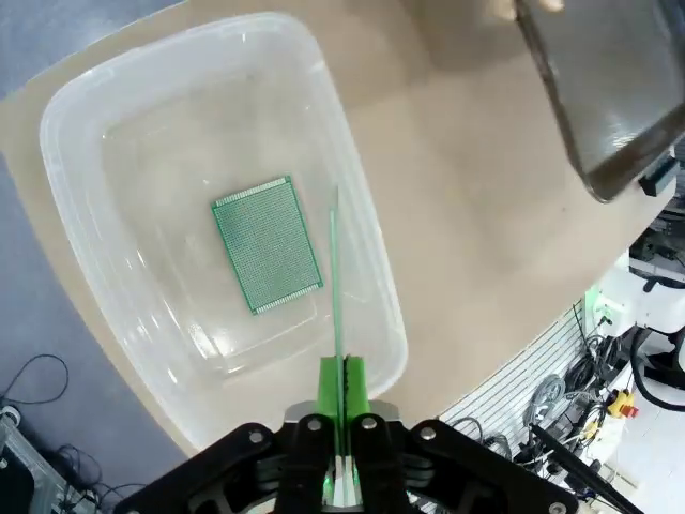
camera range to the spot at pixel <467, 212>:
457mm
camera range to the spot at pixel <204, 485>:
79mm
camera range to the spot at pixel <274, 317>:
389mm
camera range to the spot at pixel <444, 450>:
94mm
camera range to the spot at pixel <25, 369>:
1005mm
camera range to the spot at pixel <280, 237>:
369mm
